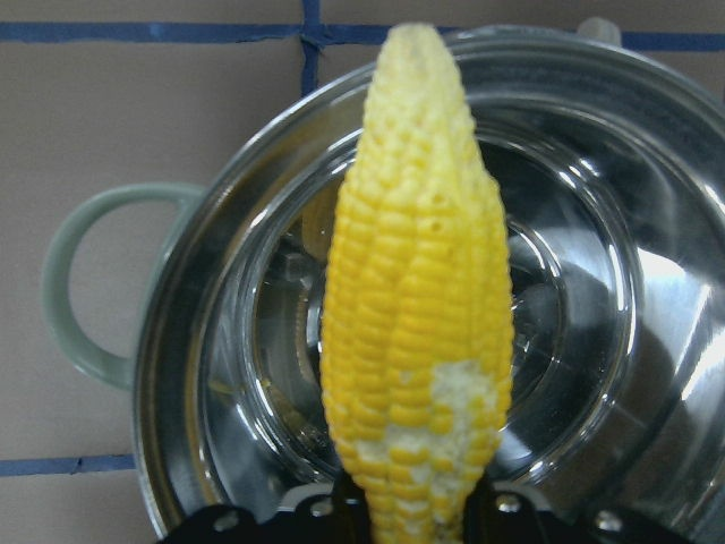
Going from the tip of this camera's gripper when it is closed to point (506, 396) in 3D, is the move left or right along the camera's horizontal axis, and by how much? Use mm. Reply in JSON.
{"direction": "right", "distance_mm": 20}

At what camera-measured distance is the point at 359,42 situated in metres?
0.28

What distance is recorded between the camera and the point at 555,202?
25.2 centimetres

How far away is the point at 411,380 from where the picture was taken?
0.350ft

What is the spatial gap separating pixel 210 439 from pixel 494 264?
129 mm

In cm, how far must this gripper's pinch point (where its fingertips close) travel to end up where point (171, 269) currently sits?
9.3

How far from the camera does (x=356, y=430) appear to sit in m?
0.11

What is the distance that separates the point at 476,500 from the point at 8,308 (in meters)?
0.28

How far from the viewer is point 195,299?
17.0 centimetres

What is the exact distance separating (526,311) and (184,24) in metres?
0.23

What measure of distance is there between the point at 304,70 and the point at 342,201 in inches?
7.39

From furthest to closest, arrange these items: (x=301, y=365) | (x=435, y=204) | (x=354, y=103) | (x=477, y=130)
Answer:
(x=301, y=365) > (x=477, y=130) > (x=354, y=103) > (x=435, y=204)

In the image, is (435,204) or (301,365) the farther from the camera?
(301,365)

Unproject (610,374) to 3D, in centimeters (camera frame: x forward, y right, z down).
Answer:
(27.2, 12.6, 5.2)

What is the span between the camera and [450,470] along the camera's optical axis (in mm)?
113

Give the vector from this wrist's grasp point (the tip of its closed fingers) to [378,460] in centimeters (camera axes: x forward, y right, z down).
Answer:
(-4.8, -1.0, -1.7)

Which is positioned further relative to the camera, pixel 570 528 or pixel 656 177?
pixel 656 177

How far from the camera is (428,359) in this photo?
0.11m

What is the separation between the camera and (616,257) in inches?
10.04

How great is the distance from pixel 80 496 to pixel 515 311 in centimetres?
27.7

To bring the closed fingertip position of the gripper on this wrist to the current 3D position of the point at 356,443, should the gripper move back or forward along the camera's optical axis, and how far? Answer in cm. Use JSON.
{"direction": "back", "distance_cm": 4.6}

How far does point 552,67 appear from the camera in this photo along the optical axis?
0.17m

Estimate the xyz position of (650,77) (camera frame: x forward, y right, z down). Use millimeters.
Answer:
(164, 89, -62)

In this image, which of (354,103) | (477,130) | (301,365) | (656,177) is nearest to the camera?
(354,103)

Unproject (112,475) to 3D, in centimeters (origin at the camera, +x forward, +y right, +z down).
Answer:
(31.4, -15.1, 12.0)

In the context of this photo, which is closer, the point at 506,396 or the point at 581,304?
the point at 506,396

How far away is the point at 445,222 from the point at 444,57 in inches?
1.27
